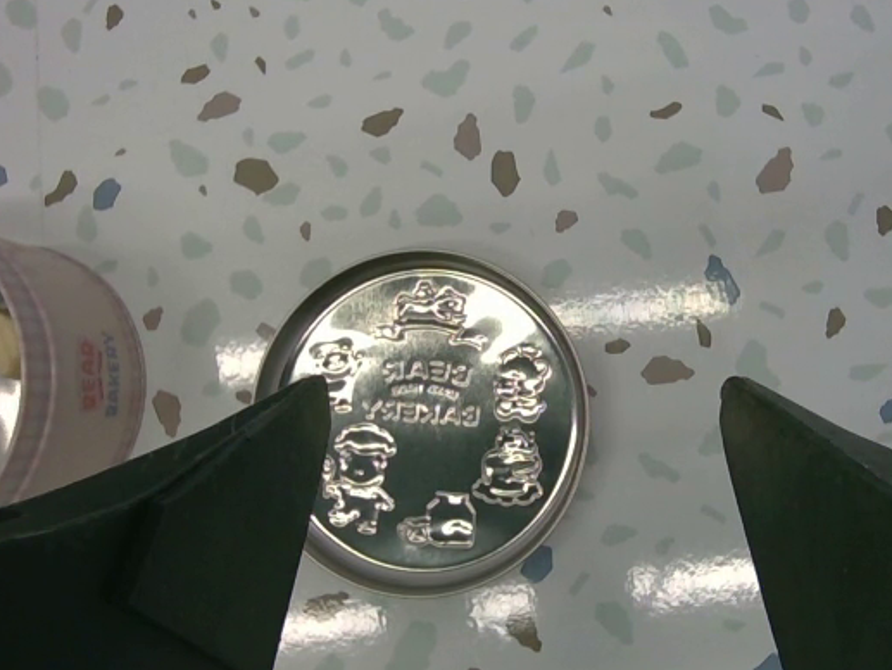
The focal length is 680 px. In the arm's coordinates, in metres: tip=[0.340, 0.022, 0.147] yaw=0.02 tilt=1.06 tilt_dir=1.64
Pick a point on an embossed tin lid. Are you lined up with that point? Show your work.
Embossed tin lid: at (421, 415)
Where the gripper would land if it went straight down: (553, 413)
Gap right in the picture: about -0.055 m
Gap up in the picture: about -0.001 m
Picture right, in the arm's axes = (cos(yaw), sin(yaw)) = (cos(0.02), sin(0.02)) = (1.000, 0.020)
Picture up, in the arm's axes = (-sin(yaw), cos(yaw)) = (-0.020, 1.000)
Move = gap right * picture right + gap up * picture up = -0.055 * (1.000, 0.020) + (-0.001) * (-0.020, 1.000) = (-0.055, -0.002) m
Target = tip + move = (0.340, 0.022) + (-0.055, -0.002) = (0.285, 0.020) m
Distance to move = sqrt((-0.055)^2 + (-0.002)^2) = 0.055 m
Lined up (within 0.02 m)? 0.055 >= 0.02, so no
